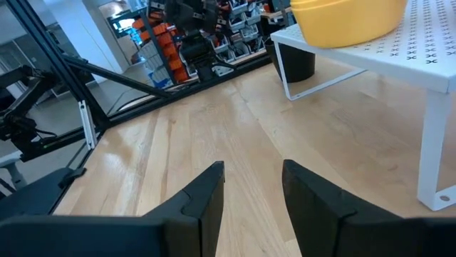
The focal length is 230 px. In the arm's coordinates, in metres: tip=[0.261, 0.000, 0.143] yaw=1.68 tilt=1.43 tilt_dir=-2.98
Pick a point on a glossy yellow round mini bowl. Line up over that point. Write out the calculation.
Glossy yellow round mini bowl: pixel (339, 23)
Spot straight below the gripper: below the picture
Offset right in the picture: about 0.108 m
Offset up in the picture: about 0.159 m
Picture right, in the arm's axes = (cos(yaw), sin(yaw)) = (cos(1.68), sin(1.68)) = (-0.109, 0.994)
Picture up, in the arm's axes = (-sin(yaw), cos(yaw)) = (-0.994, -0.109)
Move = offset right * picture right + offset up * picture up = 0.108 * (-0.109, 0.994) + 0.159 * (-0.994, -0.109) = (-0.170, 0.090) m
New position = tip + move = (0.261, 0.000) + (-0.170, 0.090) = (0.091, 0.090) m
Length of the move = sqrt((-0.170)^2 + 0.090^2) = 0.192 m
Already lined up (within 0.02 m)? 0.192 >= 0.02, so no
